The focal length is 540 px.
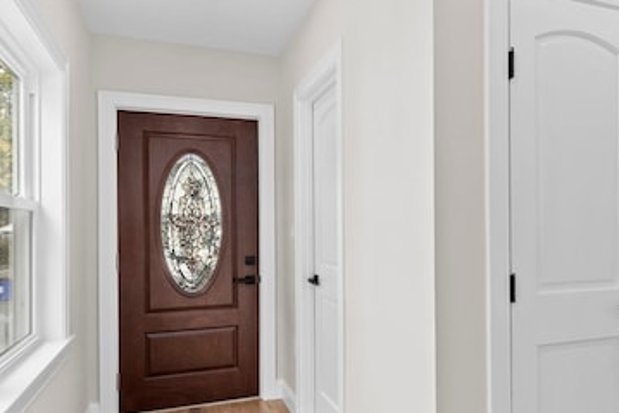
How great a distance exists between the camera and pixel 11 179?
2498 mm

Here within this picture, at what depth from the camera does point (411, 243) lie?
1.81 metres

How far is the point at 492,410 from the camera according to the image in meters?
1.64

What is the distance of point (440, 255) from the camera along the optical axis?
1635 mm

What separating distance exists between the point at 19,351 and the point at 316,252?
158 cm

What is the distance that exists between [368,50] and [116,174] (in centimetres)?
214

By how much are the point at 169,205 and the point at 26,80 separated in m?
1.34

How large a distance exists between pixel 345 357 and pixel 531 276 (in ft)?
3.64

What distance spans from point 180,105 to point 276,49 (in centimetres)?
76

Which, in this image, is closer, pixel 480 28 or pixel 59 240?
pixel 480 28

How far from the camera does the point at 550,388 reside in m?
1.72

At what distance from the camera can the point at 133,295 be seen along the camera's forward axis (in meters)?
3.78

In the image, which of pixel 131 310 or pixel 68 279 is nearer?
pixel 68 279

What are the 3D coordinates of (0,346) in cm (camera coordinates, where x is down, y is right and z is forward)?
(56, -119, 227)

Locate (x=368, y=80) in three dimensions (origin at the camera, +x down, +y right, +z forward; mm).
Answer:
(-525, 254, 2247)

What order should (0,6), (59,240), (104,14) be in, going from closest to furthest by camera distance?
(0,6)
(59,240)
(104,14)

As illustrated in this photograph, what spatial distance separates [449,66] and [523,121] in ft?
1.05

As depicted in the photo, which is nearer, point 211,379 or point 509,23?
point 509,23

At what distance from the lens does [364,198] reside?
2.30 metres

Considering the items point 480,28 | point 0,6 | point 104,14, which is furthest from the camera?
point 104,14

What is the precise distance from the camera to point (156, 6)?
324 cm

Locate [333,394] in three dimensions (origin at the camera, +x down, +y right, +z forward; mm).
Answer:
(1075, 146, 3006)

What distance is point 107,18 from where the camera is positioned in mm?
3448
